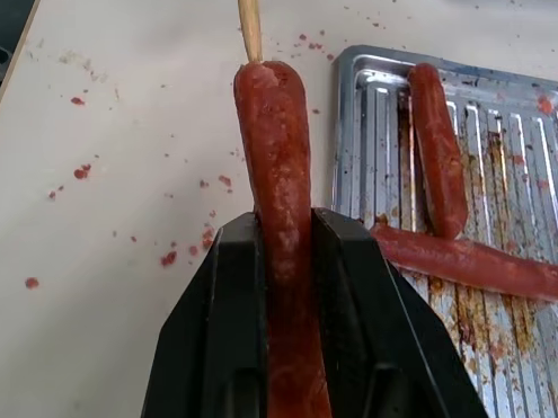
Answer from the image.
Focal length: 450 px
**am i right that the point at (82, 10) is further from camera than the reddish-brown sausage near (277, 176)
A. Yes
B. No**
A

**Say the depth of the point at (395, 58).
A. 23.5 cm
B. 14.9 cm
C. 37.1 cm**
A

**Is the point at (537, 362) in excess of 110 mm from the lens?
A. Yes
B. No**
A

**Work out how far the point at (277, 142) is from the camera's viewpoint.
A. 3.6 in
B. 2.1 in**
A

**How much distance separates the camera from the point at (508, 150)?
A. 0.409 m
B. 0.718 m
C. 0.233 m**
C

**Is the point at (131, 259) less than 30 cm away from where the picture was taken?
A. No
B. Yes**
B

